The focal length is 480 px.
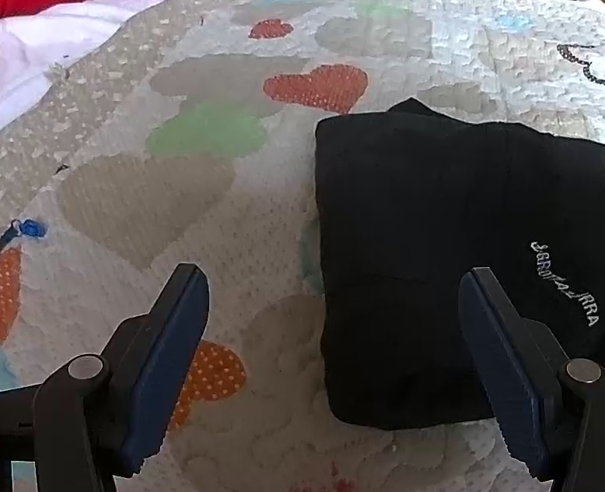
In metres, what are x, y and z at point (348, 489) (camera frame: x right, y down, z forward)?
(0.017, 0.101, 0.178)

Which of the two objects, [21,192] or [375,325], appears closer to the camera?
[375,325]

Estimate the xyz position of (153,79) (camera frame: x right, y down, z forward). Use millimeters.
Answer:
(-144, -154, 421)

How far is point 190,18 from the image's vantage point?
50.6 cm

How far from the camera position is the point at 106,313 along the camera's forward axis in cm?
24.2

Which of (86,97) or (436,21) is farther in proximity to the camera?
(436,21)

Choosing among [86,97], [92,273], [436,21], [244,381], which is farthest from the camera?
[436,21]

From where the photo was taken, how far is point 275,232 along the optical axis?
0.918ft

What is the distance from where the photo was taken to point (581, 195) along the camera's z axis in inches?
9.06

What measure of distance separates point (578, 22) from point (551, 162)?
423mm

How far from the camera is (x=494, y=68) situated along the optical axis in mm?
417

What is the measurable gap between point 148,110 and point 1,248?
175mm

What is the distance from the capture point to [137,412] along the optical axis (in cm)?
7.4

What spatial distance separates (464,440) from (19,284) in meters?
0.252

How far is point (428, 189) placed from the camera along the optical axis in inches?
9.20

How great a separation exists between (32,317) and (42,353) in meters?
0.027

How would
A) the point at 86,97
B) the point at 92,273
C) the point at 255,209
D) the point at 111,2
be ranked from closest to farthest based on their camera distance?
the point at 92,273, the point at 255,209, the point at 86,97, the point at 111,2

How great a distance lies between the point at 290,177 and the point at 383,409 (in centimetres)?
17.9

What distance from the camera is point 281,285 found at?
9.97 inches

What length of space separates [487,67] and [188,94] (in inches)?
11.28

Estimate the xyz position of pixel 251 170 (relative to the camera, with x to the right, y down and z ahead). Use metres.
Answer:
(-0.035, -0.050, 0.319)

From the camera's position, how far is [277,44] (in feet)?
1.487

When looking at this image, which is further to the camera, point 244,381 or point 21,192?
point 21,192
